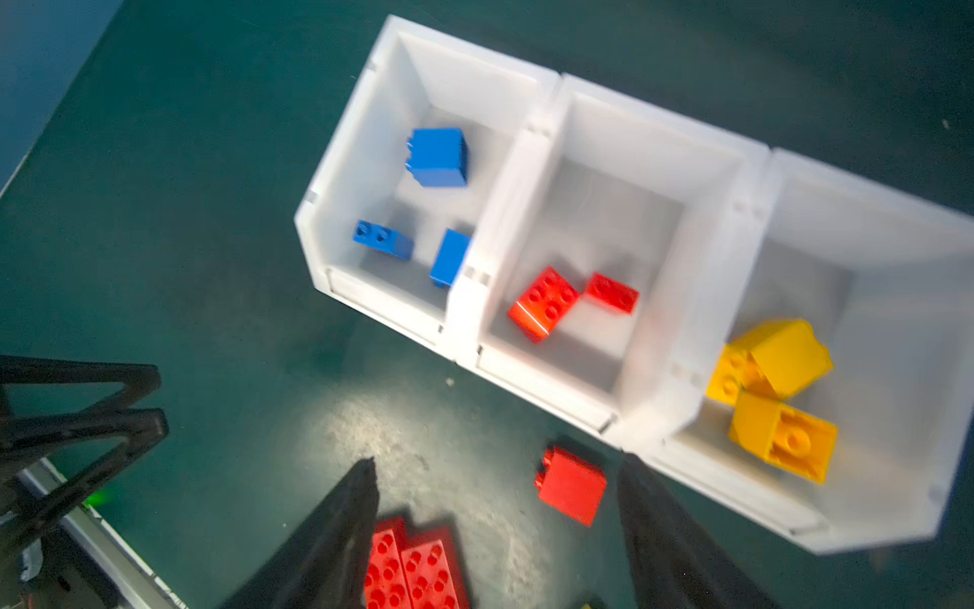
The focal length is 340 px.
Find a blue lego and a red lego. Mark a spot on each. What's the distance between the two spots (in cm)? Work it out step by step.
Blue lego: pixel (438, 146), depth ≈ 25.5 cm
Red lego: pixel (569, 485), depth ≈ 23.8 cm
Offset in the image plane ≈ 24.6 cm
Depth offset = 25.5 − 23.8 = 1.7 cm
Total distance = √(offset in the image plane² + depth offset²) = √(24.6² + 1.7²) = 24.7 cm
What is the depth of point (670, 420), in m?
0.185
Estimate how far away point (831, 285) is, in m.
0.241
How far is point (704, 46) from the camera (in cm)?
27.2
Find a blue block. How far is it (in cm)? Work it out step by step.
Location: (454, 244)
Edges: (439, 286), (459, 233)
Span in the image = √((459 − 439)² + (286 − 233)²) = 57 px
Actual span ≈ 4.1 cm
Depth = focal length × actual span ÷ span in the image = 340 × 4.1 ÷ 57 = 24.5 cm
